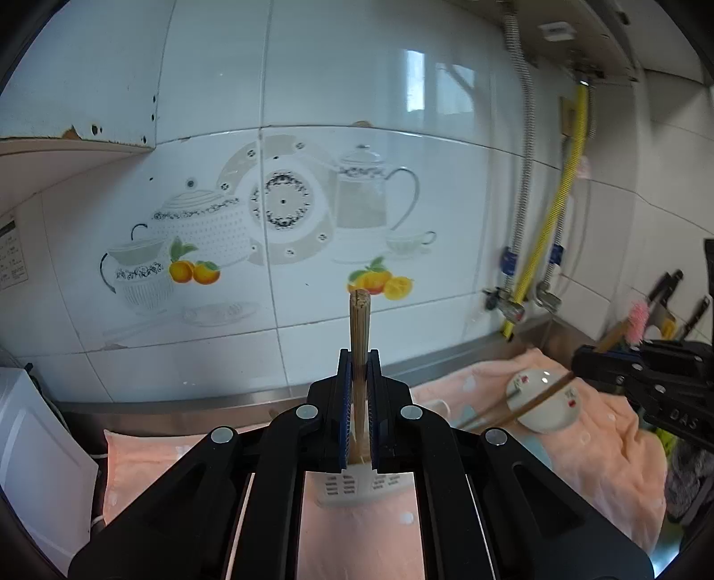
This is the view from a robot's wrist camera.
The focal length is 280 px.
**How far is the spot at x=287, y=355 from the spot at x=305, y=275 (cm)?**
It comes to 12.3 centimetres.

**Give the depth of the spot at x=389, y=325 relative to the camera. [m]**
Its depth is about 0.418 metres.

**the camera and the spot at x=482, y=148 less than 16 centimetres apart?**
no

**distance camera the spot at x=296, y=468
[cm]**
5.7 centimetres, roughly.

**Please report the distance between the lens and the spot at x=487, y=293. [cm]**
It's about 47.1 centimetres away.

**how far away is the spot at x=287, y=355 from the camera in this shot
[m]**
Roughly 0.376 metres.

